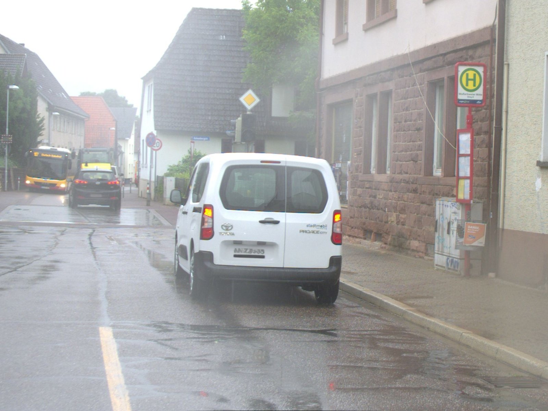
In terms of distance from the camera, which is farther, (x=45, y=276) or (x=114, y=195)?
(x=114, y=195)

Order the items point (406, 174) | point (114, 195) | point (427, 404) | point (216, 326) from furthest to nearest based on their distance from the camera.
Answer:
1. point (114, 195)
2. point (406, 174)
3. point (216, 326)
4. point (427, 404)

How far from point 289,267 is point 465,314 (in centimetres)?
207

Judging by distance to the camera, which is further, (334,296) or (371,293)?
(371,293)

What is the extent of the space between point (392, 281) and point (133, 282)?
3.64 m

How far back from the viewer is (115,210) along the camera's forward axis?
134ft

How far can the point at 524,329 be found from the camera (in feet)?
39.1

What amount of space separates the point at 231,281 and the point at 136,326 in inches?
80.4

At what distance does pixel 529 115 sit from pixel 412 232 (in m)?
5.67

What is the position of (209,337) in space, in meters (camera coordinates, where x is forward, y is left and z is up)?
(11.16, 0.61, -1.24)

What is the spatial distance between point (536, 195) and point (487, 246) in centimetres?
130

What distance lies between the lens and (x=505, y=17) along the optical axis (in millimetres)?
17021

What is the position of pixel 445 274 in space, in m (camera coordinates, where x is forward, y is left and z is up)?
(17.70, -2.59, -1.03)

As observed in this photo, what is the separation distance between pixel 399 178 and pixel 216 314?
31.5ft

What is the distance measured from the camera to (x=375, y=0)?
24.7 metres

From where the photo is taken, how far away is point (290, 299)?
13.7 m

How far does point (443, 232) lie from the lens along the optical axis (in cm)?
1974

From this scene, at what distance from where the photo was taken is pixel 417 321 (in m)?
13.0

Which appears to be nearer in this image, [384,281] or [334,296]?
[334,296]

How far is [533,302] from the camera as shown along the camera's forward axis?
14.1 m

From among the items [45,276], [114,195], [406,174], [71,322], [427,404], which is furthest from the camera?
[114,195]

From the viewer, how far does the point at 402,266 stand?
1926 centimetres

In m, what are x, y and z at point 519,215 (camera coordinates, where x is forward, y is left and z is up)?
(16.27, -3.40, -0.14)
